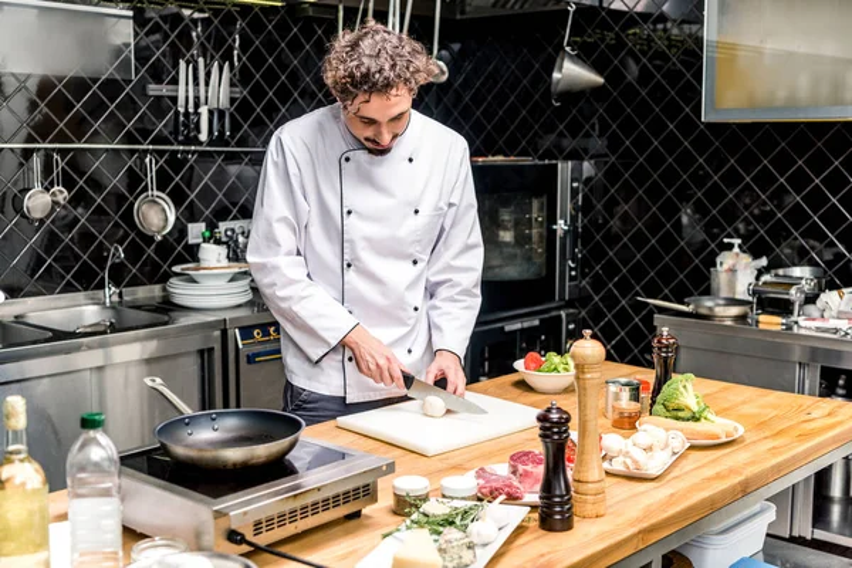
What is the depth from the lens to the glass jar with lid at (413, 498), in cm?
172.9
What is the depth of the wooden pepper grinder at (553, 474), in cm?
167.4
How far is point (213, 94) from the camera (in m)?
4.18
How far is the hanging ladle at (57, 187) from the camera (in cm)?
385.2
